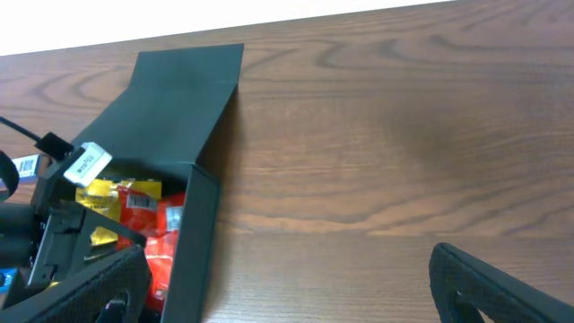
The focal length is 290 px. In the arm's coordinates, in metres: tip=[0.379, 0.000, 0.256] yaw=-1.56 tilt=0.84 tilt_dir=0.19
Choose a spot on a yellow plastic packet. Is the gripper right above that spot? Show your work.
Yellow plastic packet: at (96, 196)
Going straight down, the gripper lands at: (329, 278)
Offset right in the picture ≈ -0.309 m
Offset up in the picture ≈ 0.098 m
Picture right, in the arm's axes = (cos(yaw), sin(yaw)) = (cos(-1.56), sin(-1.56)) = (0.011, -1.000)
Picture up, in the arm's axes = (-sin(yaw), cos(yaw)) = (1.000, 0.011)
Move = offset right × picture right + offset up × picture up = -0.309 × (0.011, -1.000) + 0.098 × (1.000, 0.011) = (0.095, 0.310) m
Goal = tip + move = (0.379, 0.000) + (0.095, 0.310) = (0.474, 0.310) m
Length of the move = √(0.095² + 0.310²) = 0.324 m
Lined up (within 0.02 m)? 0.324 ≥ 0.02, so no
